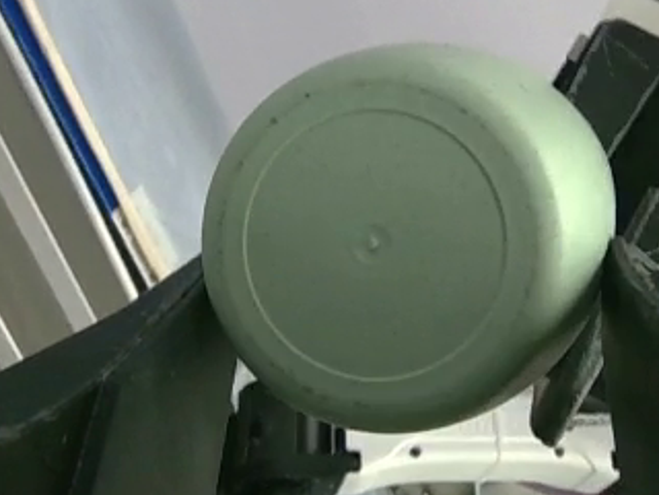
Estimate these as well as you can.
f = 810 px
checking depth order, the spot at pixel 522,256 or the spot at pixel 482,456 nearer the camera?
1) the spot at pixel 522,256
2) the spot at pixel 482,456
1
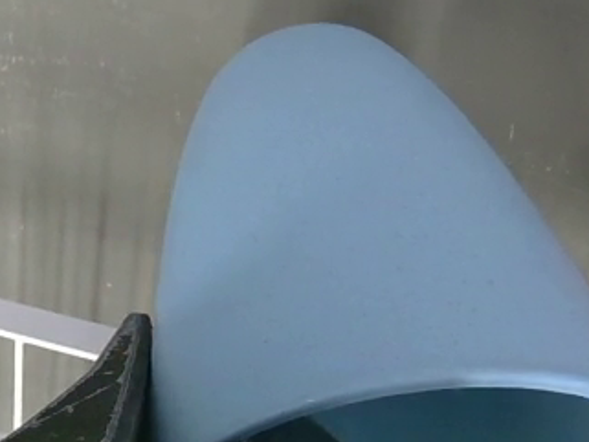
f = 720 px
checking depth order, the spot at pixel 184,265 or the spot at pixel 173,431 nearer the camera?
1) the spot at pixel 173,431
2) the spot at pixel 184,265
1
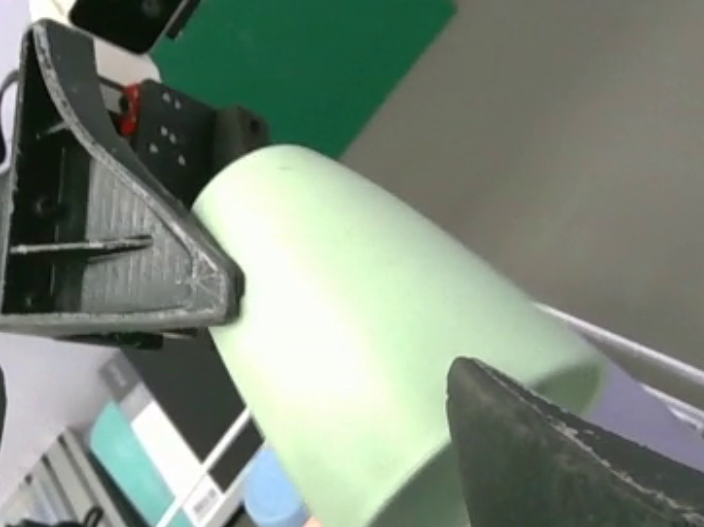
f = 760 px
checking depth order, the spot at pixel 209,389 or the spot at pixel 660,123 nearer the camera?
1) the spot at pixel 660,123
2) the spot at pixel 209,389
1
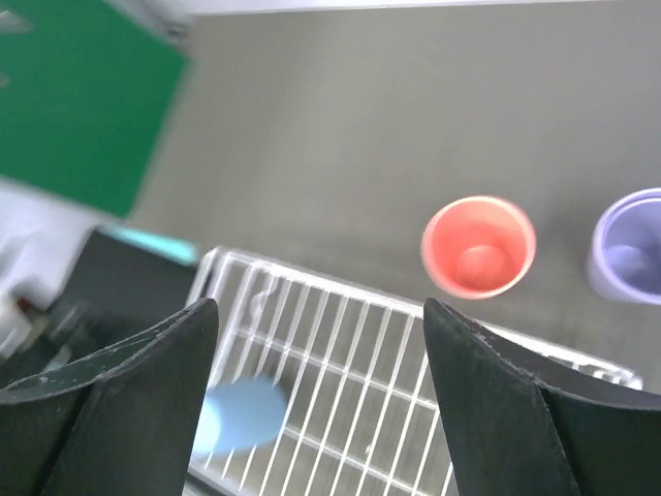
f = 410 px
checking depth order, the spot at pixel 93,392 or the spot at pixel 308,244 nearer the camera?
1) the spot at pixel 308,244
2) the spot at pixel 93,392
2
